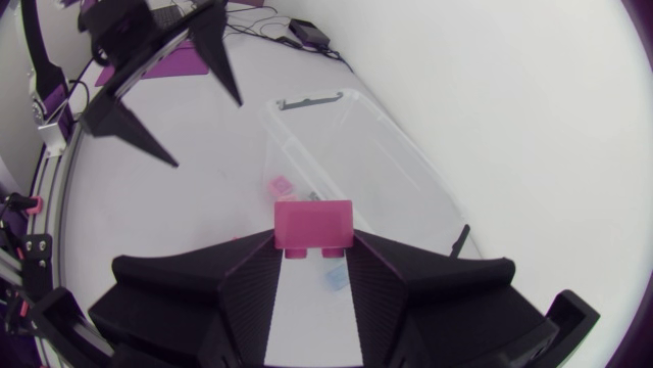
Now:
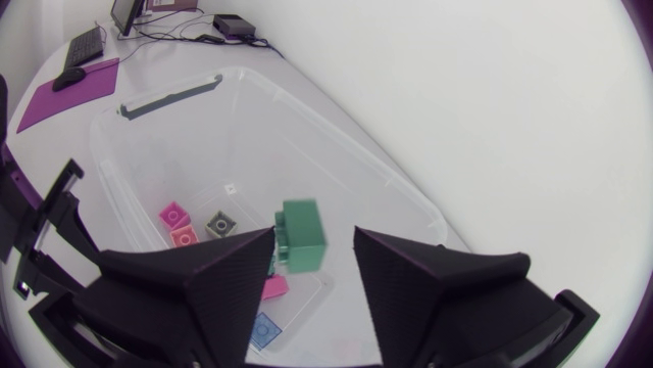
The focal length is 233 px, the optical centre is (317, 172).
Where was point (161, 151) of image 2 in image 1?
[262, 135]
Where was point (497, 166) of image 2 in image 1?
[513, 194]
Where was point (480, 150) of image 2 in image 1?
[502, 180]
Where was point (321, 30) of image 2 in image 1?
[391, 57]
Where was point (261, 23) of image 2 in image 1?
[334, 34]
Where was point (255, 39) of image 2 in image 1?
[329, 50]
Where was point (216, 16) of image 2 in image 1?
[293, 21]
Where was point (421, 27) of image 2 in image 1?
[474, 74]
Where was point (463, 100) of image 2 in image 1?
[496, 139]
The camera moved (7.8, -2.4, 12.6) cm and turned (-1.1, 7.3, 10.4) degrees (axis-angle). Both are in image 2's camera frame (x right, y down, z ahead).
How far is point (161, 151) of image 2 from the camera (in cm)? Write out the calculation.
Match in image 1: (262, 135)
Lens distortion: too large to triangulate
Depth ≈ 33.2 cm
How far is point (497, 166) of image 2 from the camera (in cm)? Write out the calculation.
Match in image 1: (513, 194)
Lens distortion: too large to triangulate
Depth ≈ 36.4 cm
